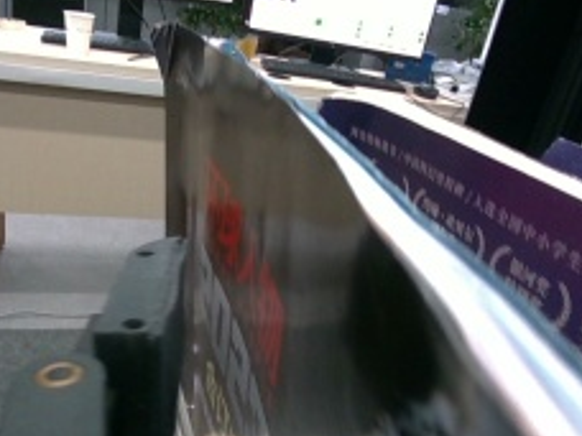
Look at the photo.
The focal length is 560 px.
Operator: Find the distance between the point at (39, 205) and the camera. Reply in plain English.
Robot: I'd estimate 4.5 feet.
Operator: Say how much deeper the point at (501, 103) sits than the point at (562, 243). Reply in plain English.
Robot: The point at (501, 103) sits 4.1 feet further back.
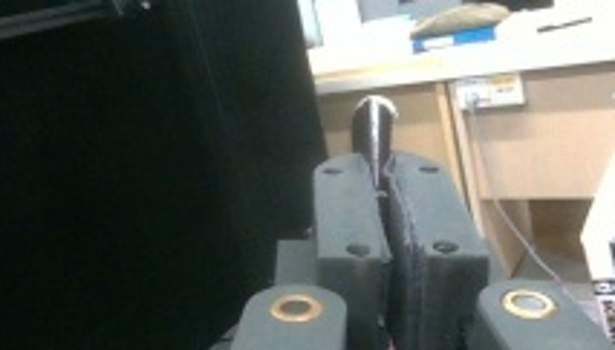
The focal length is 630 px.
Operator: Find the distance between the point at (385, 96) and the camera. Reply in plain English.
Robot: I'd estimate 5.7 feet.
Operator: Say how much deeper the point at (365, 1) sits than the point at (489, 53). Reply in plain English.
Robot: The point at (365, 1) sits 10.8 feet further back.
